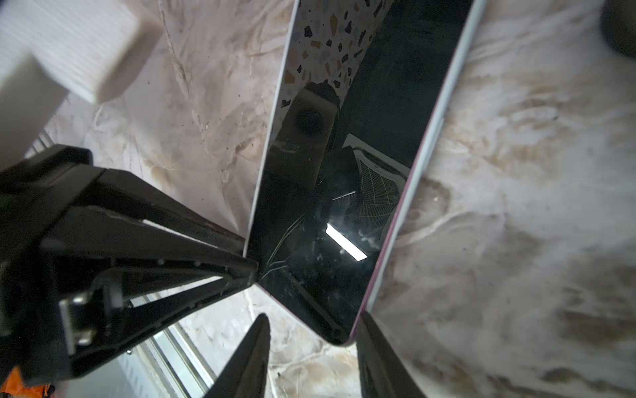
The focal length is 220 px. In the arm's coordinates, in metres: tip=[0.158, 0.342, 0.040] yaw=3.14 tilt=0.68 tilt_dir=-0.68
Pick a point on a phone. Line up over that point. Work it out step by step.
Phone: at (376, 55)
Going straight down, the gripper lands at: (324, 310)
Gap right in the picture ≈ 0.022 m
Gap up in the picture ≈ 0.102 m
Picture right, in the arm's axes = (cos(yaw), sin(yaw)) = (cos(3.14), sin(3.14)) = (-1.000, 0.002)
Picture up, in the arm's axes = (-sin(yaw), cos(yaw)) = (-0.002, -1.000)
Move = gap right · picture right + gap up · picture up = 0.022 · (-1.000, 0.002) + 0.102 · (-0.002, -1.000) = (-0.022, -0.102) m
New position = tip + move = (0.158, 0.342) + (-0.022, -0.102) = (0.136, 0.240) m
Distance to move = √((-0.022)² + (-0.102)²) = 0.104 m
Lined up before moving (within 0.02 m)? 0.104 ≥ 0.02, so no
